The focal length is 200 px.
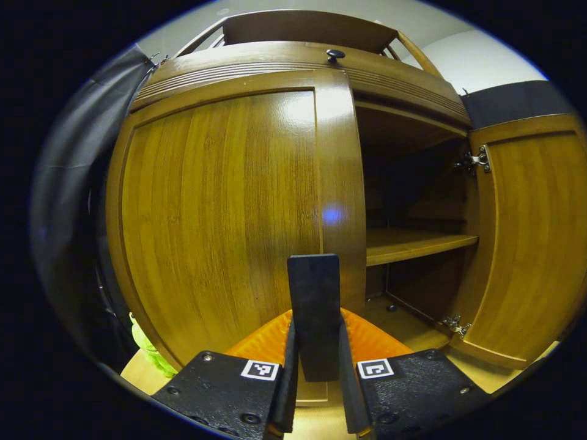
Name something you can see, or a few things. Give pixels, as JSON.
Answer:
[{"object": "wooden shoe cabinet", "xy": [293, 62]}, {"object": "inner shelf", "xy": [414, 241]}, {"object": "dark knob", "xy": [334, 55]}]

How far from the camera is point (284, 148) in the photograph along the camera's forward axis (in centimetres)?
14.6

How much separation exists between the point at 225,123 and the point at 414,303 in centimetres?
59.3

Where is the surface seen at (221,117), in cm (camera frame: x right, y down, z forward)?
(-6.7, -10.3, 14.4)

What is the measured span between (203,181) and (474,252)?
0.408 metres

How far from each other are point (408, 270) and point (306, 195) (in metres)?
0.471

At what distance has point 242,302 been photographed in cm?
14.9

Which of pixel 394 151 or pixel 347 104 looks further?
pixel 394 151

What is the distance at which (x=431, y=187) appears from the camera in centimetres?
34.0

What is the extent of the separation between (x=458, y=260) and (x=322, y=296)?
341 millimetres

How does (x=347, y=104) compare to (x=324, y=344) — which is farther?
(x=347, y=104)

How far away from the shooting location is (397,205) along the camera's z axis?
479 mm

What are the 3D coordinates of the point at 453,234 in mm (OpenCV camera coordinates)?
(290, 30, 269)

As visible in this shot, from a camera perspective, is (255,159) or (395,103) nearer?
(255,159)

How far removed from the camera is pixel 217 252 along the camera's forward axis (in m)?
0.148

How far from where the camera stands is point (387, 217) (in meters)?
0.529

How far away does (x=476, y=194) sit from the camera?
0.218 metres

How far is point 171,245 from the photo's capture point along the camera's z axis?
0.483ft
